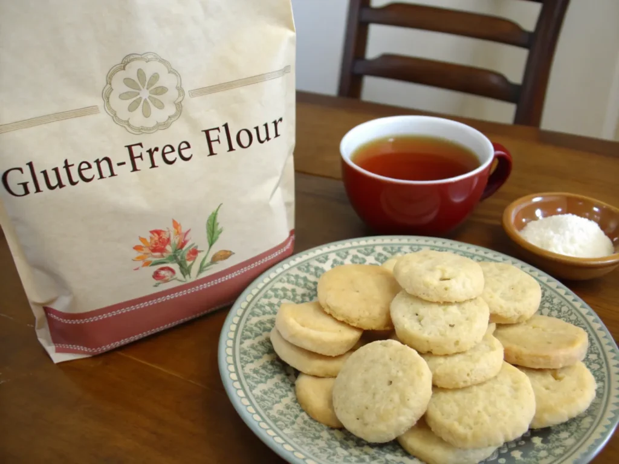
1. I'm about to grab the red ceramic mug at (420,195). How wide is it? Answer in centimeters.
11.5 centimeters
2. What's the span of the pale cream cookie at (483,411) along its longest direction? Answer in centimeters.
5.8 centimeters
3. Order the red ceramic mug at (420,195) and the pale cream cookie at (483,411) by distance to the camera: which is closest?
The pale cream cookie
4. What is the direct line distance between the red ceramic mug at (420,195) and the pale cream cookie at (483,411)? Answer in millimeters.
167 millimeters
